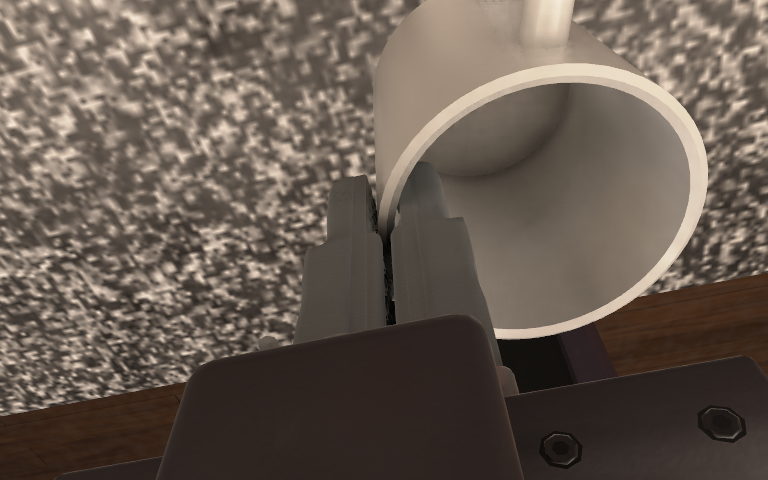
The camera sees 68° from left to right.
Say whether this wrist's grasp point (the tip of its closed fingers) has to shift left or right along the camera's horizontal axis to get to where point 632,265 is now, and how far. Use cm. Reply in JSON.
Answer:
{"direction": "right", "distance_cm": 6.6}

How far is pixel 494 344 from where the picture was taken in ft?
0.304

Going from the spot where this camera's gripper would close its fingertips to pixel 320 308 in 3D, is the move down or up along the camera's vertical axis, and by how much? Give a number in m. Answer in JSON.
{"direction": "down", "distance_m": 0.021}

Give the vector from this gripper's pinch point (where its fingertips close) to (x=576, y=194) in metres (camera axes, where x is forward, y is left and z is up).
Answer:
(0.031, -0.062, 0.007)

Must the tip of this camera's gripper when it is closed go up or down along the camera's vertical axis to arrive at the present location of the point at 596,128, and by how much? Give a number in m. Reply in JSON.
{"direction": "up", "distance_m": 0.029}

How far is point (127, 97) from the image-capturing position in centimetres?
34.1

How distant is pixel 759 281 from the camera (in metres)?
1.648

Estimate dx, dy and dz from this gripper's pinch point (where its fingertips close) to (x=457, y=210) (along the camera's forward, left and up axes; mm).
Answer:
(47, -24, 3)

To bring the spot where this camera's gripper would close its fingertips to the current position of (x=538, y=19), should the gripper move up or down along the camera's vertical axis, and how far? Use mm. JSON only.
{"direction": "up", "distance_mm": 39}

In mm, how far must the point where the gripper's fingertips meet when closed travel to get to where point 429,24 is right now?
58

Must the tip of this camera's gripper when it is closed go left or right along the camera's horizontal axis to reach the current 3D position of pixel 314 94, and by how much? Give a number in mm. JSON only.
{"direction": "left", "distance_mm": 44}

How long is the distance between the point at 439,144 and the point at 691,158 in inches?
4.04

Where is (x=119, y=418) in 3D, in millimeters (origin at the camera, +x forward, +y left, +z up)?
(1952, 912, -616)

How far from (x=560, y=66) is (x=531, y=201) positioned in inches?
3.63

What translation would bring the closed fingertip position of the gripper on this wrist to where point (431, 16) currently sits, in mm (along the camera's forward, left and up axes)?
(14, -12, 60)

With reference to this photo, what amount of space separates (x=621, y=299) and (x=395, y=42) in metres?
0.105

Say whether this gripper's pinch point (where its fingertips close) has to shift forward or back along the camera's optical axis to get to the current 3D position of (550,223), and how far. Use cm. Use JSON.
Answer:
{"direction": "forward", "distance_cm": 3.3}

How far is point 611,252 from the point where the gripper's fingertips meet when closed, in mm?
65

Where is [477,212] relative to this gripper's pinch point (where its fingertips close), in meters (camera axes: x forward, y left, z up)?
(0.048, -0.032, 0.002)

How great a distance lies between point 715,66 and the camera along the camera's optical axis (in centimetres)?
33.8
